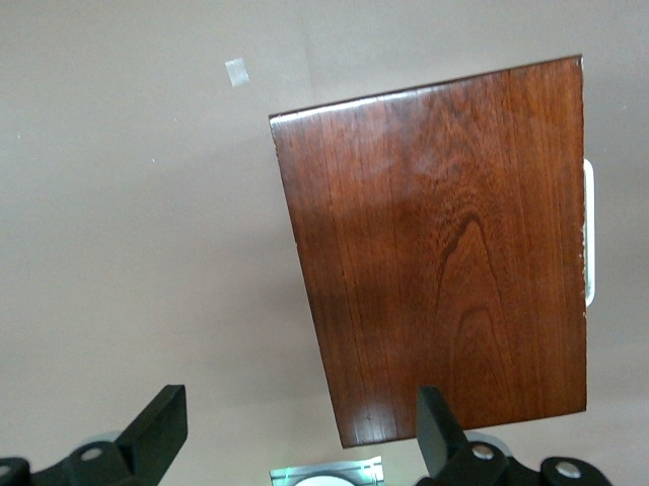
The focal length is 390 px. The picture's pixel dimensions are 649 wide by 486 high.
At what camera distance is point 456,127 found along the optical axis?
32.3 centimetres

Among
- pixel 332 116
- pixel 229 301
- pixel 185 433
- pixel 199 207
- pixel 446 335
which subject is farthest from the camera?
pixel 229 301

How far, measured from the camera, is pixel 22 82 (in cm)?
51.1

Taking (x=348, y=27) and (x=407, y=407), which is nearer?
(x=407, y=407)

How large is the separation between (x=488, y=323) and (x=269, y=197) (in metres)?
0.327

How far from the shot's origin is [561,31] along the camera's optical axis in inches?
19.22

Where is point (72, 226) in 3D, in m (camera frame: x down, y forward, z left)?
(-0.031, 0.564, 0.369)

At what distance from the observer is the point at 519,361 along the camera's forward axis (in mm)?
383

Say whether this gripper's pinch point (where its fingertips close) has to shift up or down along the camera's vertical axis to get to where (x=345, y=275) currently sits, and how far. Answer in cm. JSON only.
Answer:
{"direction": "up", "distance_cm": 3.6}

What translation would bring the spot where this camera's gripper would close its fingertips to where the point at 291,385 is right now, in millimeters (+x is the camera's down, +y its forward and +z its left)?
(161, 469, 48)

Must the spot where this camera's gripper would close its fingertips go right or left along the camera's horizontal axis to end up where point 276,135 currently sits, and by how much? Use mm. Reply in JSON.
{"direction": "left", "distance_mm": 32}

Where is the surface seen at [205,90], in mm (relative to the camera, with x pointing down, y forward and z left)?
(-206, 512, 160)

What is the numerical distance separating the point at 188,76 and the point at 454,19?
0.346 meters

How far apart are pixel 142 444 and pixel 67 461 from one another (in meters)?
0.019

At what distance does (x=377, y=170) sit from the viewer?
333mm

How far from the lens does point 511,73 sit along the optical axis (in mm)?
312

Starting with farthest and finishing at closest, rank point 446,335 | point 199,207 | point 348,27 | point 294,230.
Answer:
point 199,207, point 348,27, point 446,335, point 294,230

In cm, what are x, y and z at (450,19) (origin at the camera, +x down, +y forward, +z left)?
(-28.4, 48.6, -15.3)

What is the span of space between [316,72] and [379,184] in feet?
0.812

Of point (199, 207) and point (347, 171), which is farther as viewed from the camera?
point (199, 207)

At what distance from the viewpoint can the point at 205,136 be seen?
0.528m

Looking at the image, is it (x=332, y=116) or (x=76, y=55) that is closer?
(x=332, y=116)

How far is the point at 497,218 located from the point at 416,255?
78mm

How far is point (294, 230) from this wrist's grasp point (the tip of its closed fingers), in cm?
20.1

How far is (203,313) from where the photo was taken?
60.0 centimetres

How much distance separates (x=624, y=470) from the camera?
0.672m

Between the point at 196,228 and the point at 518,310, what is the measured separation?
426 millimetres
